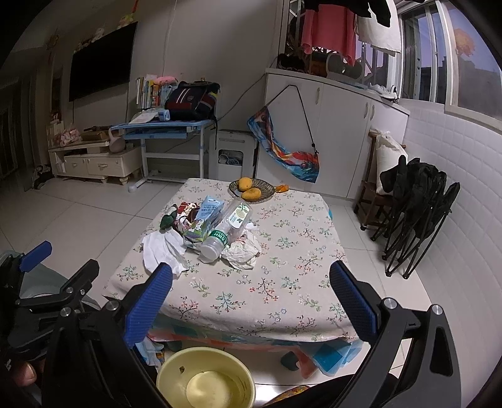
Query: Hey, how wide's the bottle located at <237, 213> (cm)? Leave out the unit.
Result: 4.8
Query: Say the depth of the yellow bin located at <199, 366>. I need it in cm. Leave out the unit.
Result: 39.1
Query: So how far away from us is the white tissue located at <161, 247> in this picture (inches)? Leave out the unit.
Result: 14.5
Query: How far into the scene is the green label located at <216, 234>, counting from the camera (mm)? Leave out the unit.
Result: 360
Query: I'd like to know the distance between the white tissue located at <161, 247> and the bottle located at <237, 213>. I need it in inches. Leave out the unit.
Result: 7.1
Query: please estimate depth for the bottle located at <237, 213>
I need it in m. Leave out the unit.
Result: 0.407
